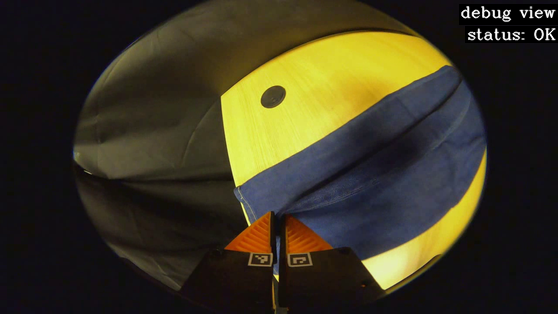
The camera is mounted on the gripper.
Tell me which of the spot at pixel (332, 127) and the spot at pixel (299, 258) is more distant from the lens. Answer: spot at pixel (332, 127)
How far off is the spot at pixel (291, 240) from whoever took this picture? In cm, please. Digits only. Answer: 8.8
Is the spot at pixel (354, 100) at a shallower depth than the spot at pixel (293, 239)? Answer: nope
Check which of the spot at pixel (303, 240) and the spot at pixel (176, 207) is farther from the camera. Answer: spot at pixel (176, 207)
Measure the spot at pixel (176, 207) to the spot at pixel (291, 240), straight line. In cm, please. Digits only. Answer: 55.3
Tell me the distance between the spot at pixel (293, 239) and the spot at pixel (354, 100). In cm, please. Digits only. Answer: 18.1
